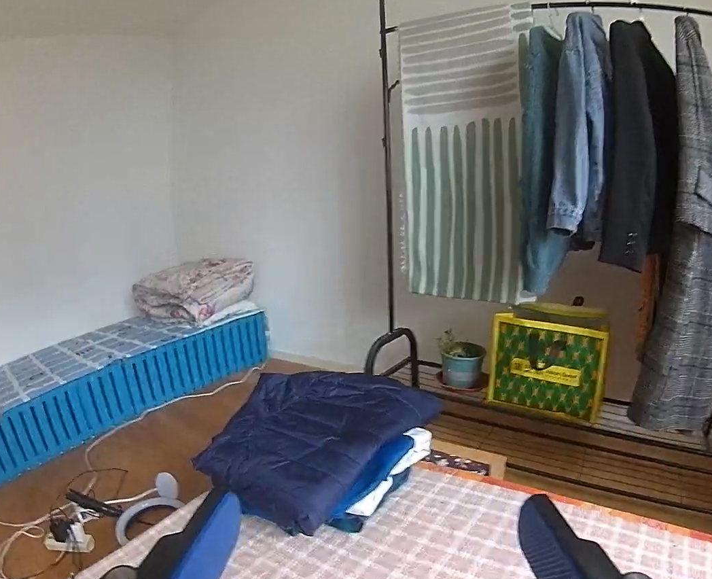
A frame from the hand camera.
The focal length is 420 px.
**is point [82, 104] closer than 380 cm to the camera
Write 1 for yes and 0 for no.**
1

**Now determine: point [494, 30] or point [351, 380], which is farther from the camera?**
point [494, 30]

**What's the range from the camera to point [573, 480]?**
108.2 cm

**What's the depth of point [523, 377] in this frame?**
114.4 cm

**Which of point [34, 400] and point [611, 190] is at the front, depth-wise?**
point [611, 190]

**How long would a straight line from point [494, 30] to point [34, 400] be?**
215.4 cm

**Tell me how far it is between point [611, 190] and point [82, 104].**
264.9 cm

